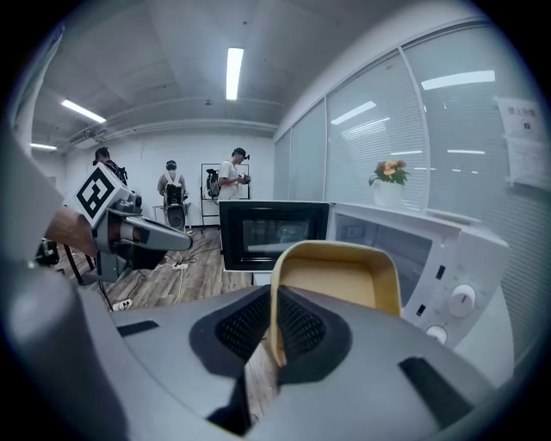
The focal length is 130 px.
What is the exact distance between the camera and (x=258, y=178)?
10.907 ft

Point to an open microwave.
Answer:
(435, 249)

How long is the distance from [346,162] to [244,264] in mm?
1350

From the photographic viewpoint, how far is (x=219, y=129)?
277.9 centimetres

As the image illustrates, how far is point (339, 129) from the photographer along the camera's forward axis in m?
1.196

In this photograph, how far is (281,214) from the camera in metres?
0.396

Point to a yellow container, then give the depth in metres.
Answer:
(340, 277), 0.152 metres

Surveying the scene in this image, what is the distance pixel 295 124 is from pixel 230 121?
166.3 centimetres

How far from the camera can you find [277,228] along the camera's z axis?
1.360ft

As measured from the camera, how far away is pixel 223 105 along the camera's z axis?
2.288 m

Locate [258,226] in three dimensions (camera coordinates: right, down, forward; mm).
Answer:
(-57, 20, 406)

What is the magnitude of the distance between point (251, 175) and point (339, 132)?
8.101 feet

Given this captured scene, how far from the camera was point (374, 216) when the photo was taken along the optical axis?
25.0cm

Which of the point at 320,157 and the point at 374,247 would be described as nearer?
the point at 374,247

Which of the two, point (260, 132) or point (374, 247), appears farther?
point (260, 132)

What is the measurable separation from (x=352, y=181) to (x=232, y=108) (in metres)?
3.232

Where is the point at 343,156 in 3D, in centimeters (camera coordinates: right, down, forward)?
(71.0, -67.8, 119.7)

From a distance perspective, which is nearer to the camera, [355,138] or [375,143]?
[375,143]

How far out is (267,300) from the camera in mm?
101
